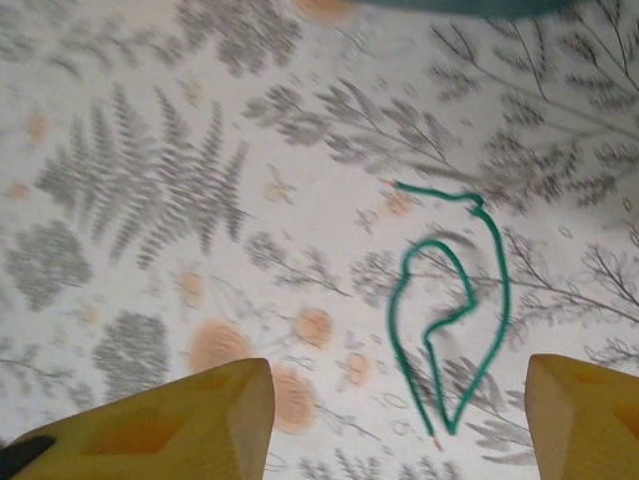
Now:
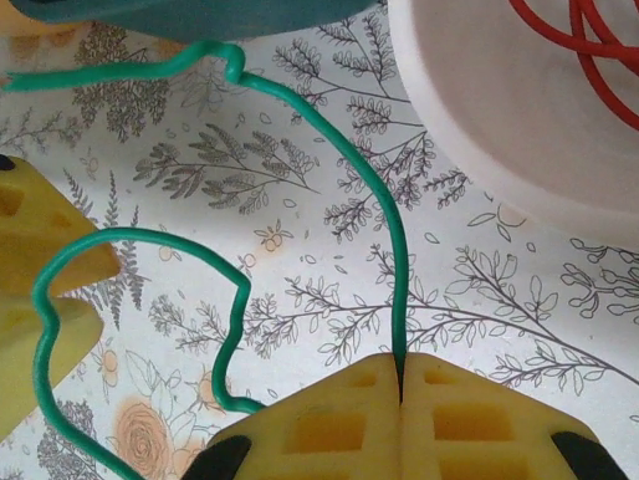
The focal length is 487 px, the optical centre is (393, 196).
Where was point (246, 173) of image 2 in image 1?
[380, 136]
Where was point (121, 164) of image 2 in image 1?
[230, 98]
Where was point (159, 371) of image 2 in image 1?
[251, 301]
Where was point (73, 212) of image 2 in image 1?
moved
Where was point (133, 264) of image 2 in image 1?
[233, 197]
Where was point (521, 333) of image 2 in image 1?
[633, 324]
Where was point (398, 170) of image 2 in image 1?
[543, 167]
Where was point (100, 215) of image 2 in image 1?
[196, 142]
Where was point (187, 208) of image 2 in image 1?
[305, 156]
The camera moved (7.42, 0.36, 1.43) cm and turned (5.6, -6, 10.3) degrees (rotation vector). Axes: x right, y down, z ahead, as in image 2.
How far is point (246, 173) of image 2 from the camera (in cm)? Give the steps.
Match in image 1: (380, 136)
Lens distortion: small
With the camera's turn undone = (380, 136) rotated by (-5.6, 6, -10.3) degrees = (425, 182)
Parallax in x = 425 − 246 = 179 px
Pixels from centre = 425 − 393 = 32 px
Depth = (focal length × move right − pixels from centre × move ahead) / parallax = (487 × 7.42 − 32 × 1.43) / 179 = (3613.54 − 45.76) / 179 = 3567.78 / 179 = 19.9 cm
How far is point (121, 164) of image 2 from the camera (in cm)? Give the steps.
Match in image 1: (230, 98)
Lens distortion: small
With the camera's turn undone = (230, 98) rotated by (-5.6, 6, -10.3) degrees = (276, 174)
Parallax in x = 276 − 121 = 155 px
Pixels from centre = 276 − 393 = -117 px
Depth = (focal length × move right − pixels from centre × move ahead) / parallax = (487 × 7.42 − (-117) × 1.43) / 155 = (3613.54 − (-167.31)) / 155 = 3780.85 / 155 = 24.4 cm
